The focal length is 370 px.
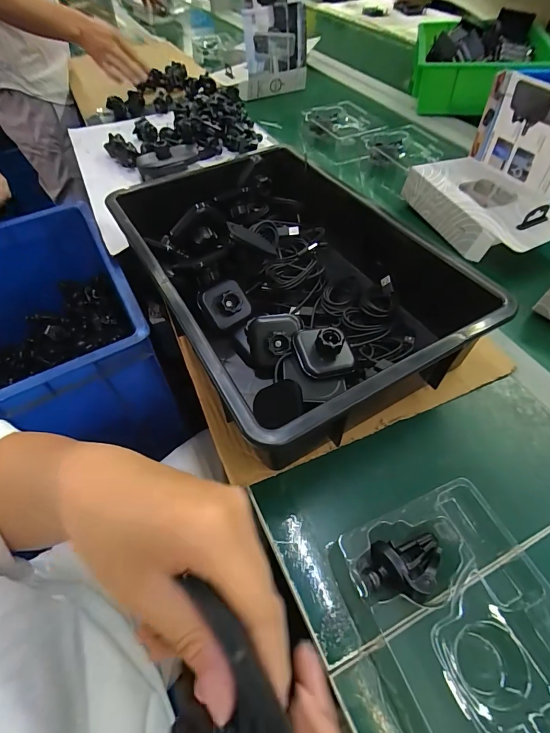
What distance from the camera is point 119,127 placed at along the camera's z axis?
33.06 inches

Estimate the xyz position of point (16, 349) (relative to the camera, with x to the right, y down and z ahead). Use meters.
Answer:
(-0.558, -0.037, 0.800)

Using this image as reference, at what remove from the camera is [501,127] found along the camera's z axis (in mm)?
548

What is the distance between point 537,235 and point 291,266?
1.092 feet

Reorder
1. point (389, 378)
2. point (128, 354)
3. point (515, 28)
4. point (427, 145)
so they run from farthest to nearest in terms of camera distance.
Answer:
1. point (515, 28)
2. point (427, 145)
3. point (128, 354)
4. point (389, 378)

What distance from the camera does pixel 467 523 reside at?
294 millimetres

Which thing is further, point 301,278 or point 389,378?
point 301,278

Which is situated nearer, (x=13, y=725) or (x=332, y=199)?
(x=13, y=725)

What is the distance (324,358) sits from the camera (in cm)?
37.1

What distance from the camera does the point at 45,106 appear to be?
0.995 metres

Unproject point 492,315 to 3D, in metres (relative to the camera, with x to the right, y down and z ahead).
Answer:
(0.191, -0.045, 0.325)

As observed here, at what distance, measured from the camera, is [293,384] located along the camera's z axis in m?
0.334

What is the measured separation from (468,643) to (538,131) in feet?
2.014

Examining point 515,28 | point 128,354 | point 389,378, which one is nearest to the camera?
point 389,378

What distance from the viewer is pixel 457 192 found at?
54.4cm

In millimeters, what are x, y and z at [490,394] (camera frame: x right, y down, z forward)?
(223, 29, 384)

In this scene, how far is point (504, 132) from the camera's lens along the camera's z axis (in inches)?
21.54

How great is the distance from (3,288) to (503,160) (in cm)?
92.5

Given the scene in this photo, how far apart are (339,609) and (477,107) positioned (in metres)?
0.983

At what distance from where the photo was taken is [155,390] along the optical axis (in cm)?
56.1

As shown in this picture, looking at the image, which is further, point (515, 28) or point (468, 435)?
point (515, 28)

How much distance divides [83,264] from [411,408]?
69.9 centimetres

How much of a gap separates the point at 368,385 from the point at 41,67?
3.852 ft
